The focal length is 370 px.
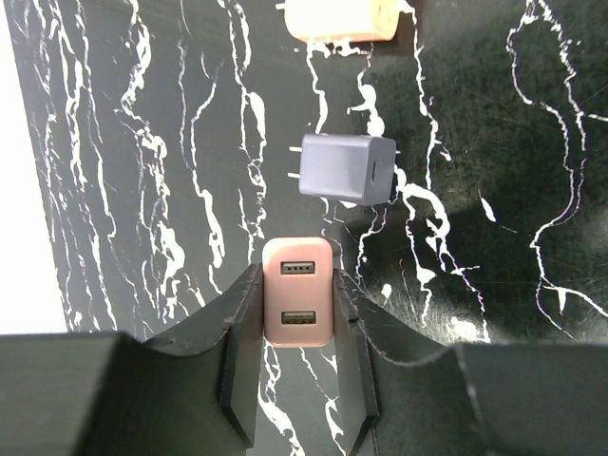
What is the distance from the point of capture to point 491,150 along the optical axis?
0.476 ft

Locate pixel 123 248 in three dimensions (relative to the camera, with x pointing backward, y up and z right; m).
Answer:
(-0.324, -0.015, -0.160)

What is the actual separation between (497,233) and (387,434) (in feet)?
0.37

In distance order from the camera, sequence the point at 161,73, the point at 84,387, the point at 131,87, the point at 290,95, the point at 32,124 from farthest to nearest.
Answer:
1. the point at 32,124
2. the point at 131,87
3. the point at 161,73
4. the point at 290,95
5. the point at 84,387

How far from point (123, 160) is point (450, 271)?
10.54 inches

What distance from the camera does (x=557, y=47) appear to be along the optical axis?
0.422 ft

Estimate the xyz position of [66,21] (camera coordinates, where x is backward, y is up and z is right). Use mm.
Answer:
(-332, 190, -217)

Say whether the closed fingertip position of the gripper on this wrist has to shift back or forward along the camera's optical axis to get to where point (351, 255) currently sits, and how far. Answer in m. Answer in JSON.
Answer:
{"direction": "forward", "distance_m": 0.040}

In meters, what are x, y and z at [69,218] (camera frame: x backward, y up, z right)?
(-0.380, 0.013, -0.244)

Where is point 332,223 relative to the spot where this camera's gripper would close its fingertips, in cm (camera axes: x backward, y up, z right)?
(-4.4, 2.3, 1.6)

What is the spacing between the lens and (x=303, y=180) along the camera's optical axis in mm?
166

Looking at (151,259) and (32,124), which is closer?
(151,259)

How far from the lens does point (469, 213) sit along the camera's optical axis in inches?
6.02

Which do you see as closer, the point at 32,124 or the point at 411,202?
the point at 411,202

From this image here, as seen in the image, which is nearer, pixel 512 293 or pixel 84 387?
pixel 84 387

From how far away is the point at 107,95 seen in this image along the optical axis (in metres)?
0.31

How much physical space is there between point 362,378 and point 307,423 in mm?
179

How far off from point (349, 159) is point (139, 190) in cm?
21.0

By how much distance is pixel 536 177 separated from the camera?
137 millimetres

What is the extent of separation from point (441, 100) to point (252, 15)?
4.76 inches

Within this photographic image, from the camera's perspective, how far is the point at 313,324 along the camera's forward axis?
13.3 cm

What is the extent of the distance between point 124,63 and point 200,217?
0.14m

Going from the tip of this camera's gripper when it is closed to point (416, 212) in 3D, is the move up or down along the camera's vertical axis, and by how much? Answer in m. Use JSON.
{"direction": "up", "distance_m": 0.028}

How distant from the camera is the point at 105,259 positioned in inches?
13.61

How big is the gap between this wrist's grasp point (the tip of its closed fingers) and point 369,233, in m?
0.05

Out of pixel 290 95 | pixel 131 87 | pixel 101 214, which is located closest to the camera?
pixel 290 95

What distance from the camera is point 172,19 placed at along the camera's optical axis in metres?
0.25
